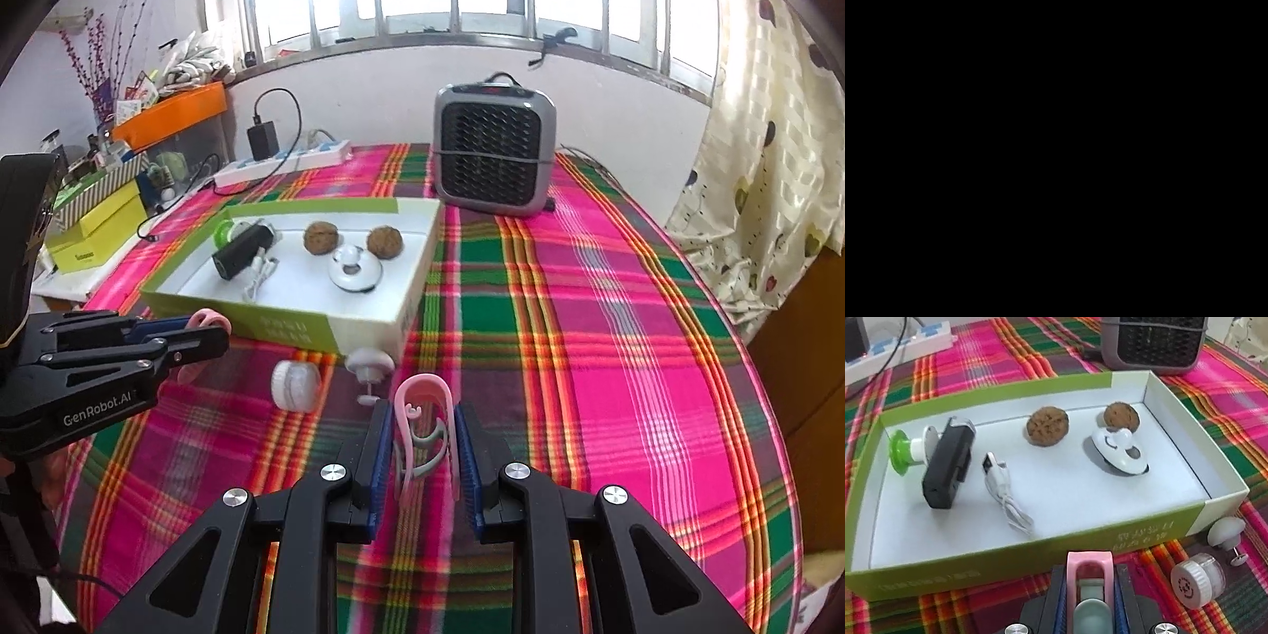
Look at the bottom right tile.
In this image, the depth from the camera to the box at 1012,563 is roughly 140 mm.
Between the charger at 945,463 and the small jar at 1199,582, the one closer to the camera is the small jar.
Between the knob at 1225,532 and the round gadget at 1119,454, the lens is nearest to the knob.
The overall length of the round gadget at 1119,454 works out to 42 mm.
